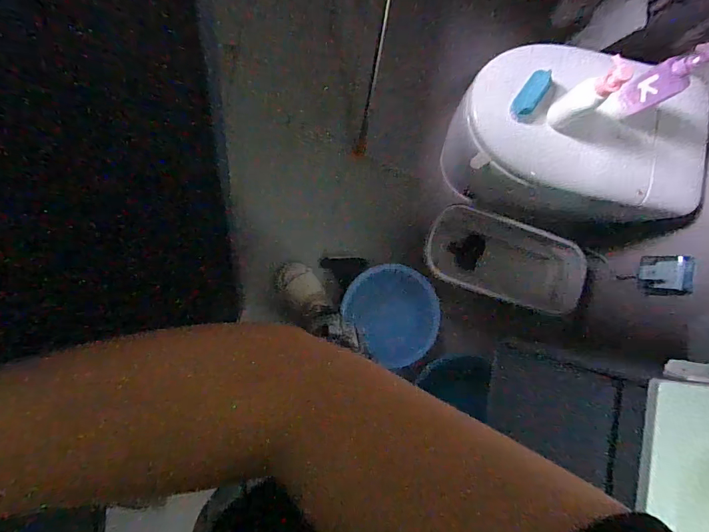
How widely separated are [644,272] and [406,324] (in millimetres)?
764

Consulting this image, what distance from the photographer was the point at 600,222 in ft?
4.17

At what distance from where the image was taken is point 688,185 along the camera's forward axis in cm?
115.2

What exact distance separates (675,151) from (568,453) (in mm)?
884

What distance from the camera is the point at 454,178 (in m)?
1.48

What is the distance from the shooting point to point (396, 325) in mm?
1307

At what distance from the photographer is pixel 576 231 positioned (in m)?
1.33

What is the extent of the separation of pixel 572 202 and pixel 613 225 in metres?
0.14

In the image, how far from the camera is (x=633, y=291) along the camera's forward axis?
1289 millimetres

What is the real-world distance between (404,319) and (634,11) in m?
1.17

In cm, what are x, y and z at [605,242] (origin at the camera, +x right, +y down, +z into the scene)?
(80.7, -7.6, 129.7)

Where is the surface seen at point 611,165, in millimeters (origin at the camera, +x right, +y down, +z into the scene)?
(717, -282, 1125)

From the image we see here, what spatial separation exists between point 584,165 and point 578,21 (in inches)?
23.40

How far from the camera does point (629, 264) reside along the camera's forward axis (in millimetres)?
1296

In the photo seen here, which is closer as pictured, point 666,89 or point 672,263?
point 666,89

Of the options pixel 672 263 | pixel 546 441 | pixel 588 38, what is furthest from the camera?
pixel 588 38

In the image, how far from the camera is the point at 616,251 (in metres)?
1.32

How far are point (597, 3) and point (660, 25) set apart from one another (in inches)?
8.19

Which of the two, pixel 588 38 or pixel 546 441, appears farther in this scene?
pixel 588 38

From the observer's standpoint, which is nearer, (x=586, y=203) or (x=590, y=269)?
(x=586, y=203)

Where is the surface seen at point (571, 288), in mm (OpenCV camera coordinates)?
(752, 77, 1396)

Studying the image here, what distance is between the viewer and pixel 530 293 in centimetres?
146.0

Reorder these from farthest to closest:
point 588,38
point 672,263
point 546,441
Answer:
point 588,38
point 672,263
point 546,441
